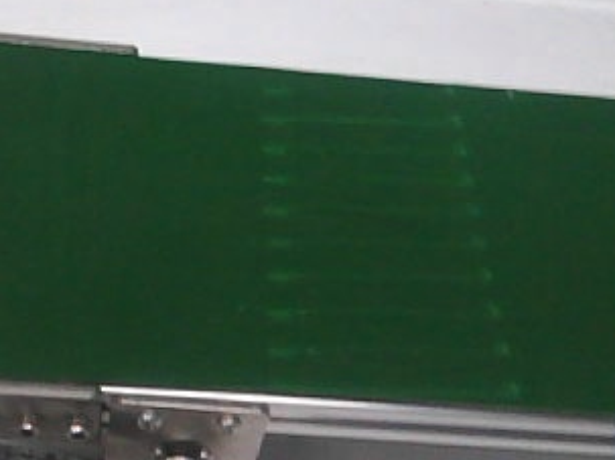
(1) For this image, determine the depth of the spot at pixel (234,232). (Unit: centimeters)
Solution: 35.1 cm
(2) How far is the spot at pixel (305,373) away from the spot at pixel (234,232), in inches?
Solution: 2.4 in
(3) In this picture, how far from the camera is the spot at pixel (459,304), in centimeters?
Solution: 34.7 cm
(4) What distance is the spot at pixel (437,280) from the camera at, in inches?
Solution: 13.9 in
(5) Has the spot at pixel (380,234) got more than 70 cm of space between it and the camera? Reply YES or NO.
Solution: NO
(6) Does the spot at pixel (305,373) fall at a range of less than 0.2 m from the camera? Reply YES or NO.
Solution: NO
